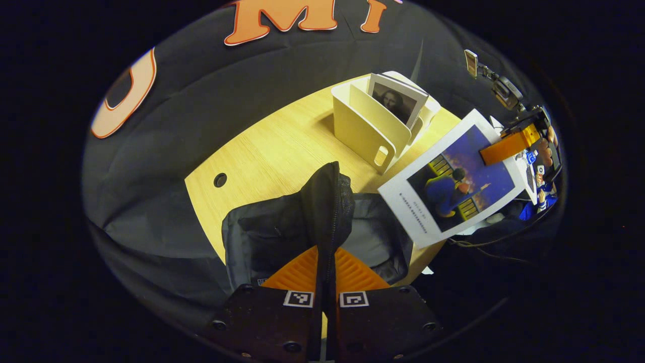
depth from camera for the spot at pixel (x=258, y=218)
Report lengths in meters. 0.340 metres
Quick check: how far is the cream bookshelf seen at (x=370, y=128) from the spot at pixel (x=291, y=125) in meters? 0.297 metres
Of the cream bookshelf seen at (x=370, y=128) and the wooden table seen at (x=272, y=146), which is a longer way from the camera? the wooden table
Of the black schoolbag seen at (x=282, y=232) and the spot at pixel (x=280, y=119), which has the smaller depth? the black schoolbag seen at (x=282, y=232)
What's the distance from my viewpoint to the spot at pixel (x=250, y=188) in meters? 0.417 metres
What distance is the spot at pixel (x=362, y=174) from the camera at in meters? 0.425 metres
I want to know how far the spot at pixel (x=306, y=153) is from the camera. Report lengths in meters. 0.456 metres
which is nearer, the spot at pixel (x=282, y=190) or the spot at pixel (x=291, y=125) the spot at pixel (x=282, y=190)
